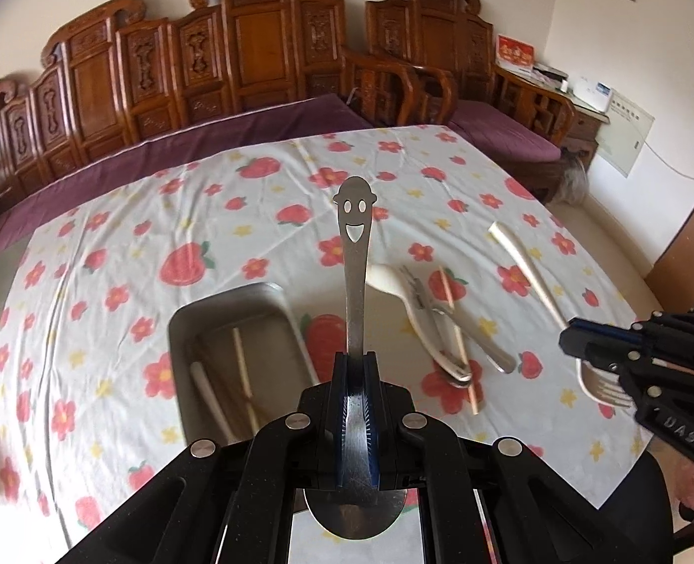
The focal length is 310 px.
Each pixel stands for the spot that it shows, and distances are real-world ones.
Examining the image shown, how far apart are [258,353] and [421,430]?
255 millimetres

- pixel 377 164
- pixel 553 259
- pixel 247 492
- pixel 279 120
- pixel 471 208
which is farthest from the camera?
pixel 279 120

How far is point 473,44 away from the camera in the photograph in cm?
108.5

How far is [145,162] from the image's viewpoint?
0.788m

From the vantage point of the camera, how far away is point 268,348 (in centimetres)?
30.5

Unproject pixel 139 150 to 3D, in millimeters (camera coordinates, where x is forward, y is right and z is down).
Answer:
(855, -759, -481)

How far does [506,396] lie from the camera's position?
0.275 metres

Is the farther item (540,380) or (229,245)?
(229,245)

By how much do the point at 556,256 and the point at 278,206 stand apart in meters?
0.452

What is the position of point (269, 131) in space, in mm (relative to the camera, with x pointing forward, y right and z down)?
(876, -249, -480)

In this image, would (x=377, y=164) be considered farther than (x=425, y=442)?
Yes

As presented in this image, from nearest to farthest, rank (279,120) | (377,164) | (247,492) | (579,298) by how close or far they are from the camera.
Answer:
(247,492)
(579,298)
(377,164)
(279,120)

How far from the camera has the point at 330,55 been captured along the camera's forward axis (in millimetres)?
992

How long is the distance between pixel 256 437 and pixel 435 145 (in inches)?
26.91

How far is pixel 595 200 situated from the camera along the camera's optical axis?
1351 mm

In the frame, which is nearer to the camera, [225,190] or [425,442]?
[425,442]

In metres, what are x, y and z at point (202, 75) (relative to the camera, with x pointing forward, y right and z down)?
(0.880, -0.557, -0.786)

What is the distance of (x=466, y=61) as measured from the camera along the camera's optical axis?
113.7 centimetres

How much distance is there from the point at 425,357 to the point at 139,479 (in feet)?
1.070

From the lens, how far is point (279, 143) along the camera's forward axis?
59.2 centimetres

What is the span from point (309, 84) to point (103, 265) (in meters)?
1.050

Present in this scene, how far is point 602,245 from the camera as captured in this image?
1249 mm

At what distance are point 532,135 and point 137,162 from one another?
1499 mm
